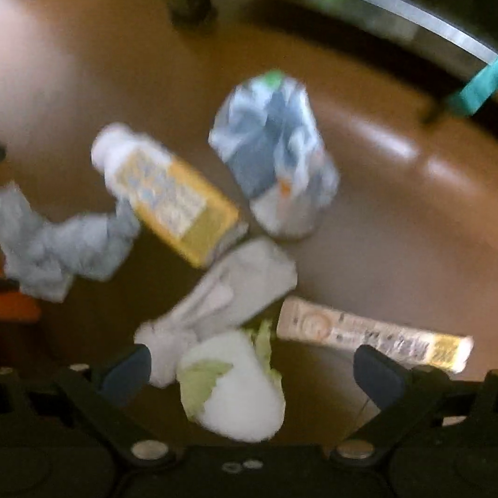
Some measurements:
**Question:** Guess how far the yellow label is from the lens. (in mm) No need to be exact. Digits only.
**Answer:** 209

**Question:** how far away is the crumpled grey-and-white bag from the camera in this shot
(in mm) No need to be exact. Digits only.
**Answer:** 213

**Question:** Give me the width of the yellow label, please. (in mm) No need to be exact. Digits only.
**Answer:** 45

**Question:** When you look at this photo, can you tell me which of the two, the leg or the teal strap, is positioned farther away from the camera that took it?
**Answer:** leg

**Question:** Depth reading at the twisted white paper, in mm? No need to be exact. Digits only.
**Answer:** 228

